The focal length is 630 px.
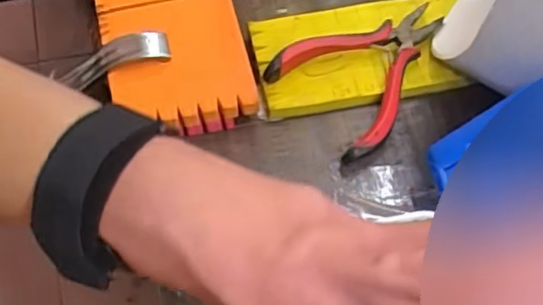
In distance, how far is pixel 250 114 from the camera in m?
0.373

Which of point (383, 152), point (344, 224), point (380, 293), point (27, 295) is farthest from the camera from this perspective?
point (27, 295)

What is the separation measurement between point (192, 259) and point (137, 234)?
2.1 cm

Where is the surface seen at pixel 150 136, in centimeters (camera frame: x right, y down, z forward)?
(-4.4, -0.6, 23.6)

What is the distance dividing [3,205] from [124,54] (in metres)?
0.153

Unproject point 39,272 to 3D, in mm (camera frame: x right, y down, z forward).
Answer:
(-371, 194, 1029)

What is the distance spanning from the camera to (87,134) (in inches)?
9.15

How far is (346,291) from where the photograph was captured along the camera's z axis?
0.193 meters

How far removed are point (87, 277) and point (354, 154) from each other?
0.174 meters

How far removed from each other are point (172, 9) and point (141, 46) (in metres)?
0.040

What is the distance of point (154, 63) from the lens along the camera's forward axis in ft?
1.245

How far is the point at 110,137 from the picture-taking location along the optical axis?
0.753 feet

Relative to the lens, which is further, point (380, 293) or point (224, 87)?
point (224, 87)

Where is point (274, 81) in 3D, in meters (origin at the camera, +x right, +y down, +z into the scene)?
(0.003, -0.042, 0.380)

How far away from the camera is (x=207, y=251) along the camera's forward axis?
20.8cm

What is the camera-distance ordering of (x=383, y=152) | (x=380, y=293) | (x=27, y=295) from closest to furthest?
1. (x=380, y=293)
2. (x=383, y=152)
3. (x=27, y=295)

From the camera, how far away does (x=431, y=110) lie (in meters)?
0.391

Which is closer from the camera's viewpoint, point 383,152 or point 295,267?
point 295,267

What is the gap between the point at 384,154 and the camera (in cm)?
37.1

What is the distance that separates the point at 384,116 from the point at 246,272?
188 millimetres

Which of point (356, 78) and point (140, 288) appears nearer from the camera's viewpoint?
point (356, 78)

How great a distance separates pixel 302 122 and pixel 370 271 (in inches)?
8.00

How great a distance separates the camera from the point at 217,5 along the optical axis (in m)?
0.403
